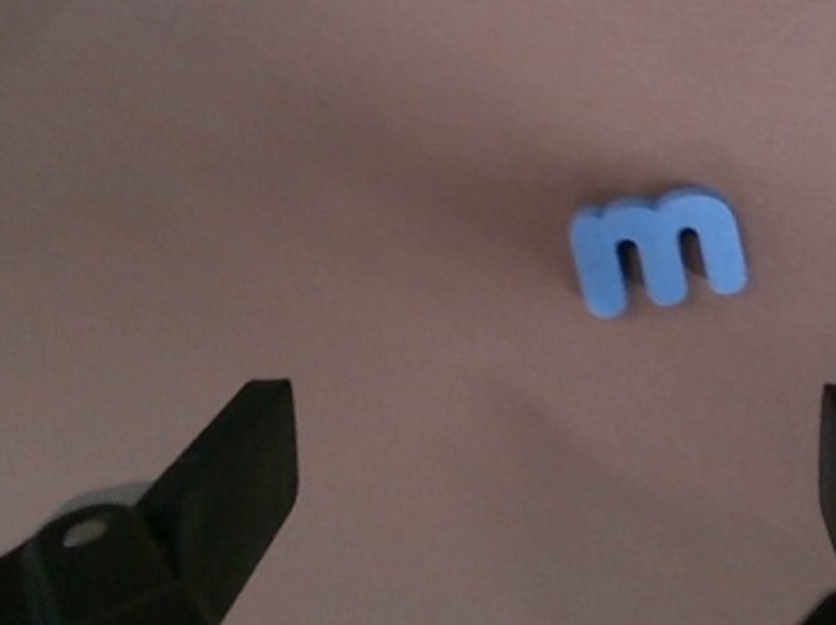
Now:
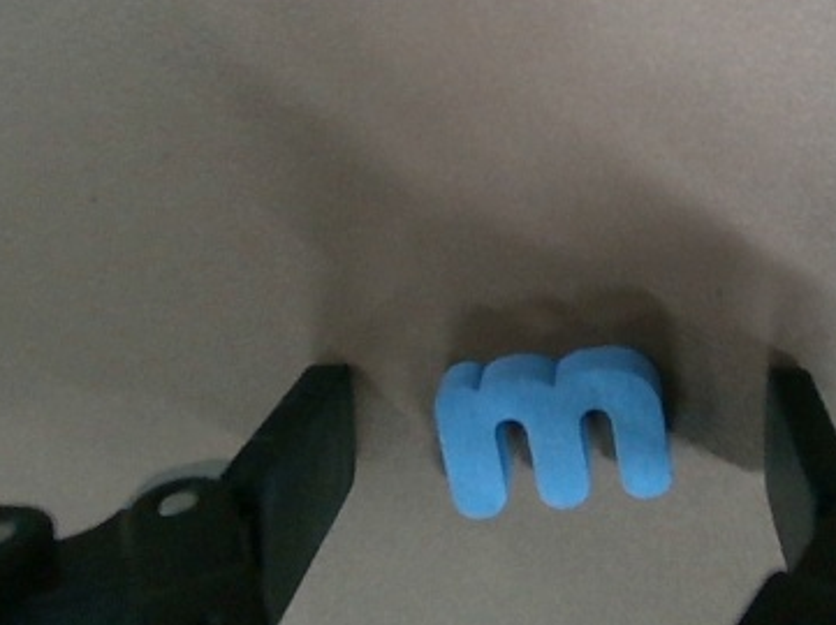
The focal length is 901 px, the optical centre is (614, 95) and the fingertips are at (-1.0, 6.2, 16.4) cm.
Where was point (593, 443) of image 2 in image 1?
[687, 253]
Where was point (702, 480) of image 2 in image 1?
[770, 280]
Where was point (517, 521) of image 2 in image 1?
[634, 317]
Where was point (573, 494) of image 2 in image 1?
[675, 293]
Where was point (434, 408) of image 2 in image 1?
[568, 235]
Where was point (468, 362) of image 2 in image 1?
[592, 200]
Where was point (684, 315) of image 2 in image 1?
[744, 157]
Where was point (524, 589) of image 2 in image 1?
[642, 368]
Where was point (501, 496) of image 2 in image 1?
[622, 298]
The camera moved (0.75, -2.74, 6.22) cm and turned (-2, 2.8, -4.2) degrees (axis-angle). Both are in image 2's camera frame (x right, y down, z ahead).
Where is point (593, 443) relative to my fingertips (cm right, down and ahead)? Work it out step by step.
In image 1: (687, 253)
Lens distortion: small
Without the rotation = (687, 253) rotated by (2, -2.8, 4.2) degrees = (632, 224)
Disparity in y = 224 - 443 = -219 px
Pixels from centre = 224 - 95 = 129 px
Depth = (focal length * move down - pixels from centre * move ahead) / disparity = (901 * (-2.74) - 129 * 6.22) / (-219) = (-2468.74 - 802.38) / (-219) = -3271.12 / (-219) = 14.9 cm
Right of the camera = (x - centre x) * depth / focal length = (593 - 614) * 14.9 / 901 = -0.3 cm
Down from the camera = (y - centre y) * depth / focal length = (443 - 95) * 14.9 / 901 = 5.8 cm
Offset = (right, down, depth) - fingertips = (-0.3, 5.8, 14.9) - (-1.0, 6.2, 16.4) = (0.7, -0.4, -1.5) cm
Would the fingertips close on that exact spot? yes
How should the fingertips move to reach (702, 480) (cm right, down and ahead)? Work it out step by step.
In image 1: (770, 280)
Lens distortion: small
Without the rotation = (770, 280) rotated by (2, -2.8, 4.2) degrees = (712, 255)
Disparity in y = 255 - 480 = -225 px
Pixels from centre = 255 - 95 = 160 px
Depth = (focal length * move down - pixels from centre * move ahead) / disparity = (901 * (-2.74) - 160 * 6.22) / (-225) = (-2468.74 - 995.2) / (-225) = -3463.94 / (-225) = 15.4 cm
Right of the camera = (x - centre x) * depth / focal length = (702 - 614) * 15.4 / 901 = 1.5 cm
Down from the camera = (y - centre y) * depth / focal length = (480 - 95) * 15.4 / 901 = 6.6 cm
Offset = (right, down, depth) - fingertips = (1.5, 6.6, 15.4) - (-1.0, 6.2, 16.4) = (2.5, 0.4, -1.0) cm
Would the fingertips close on that exact spot? maybe
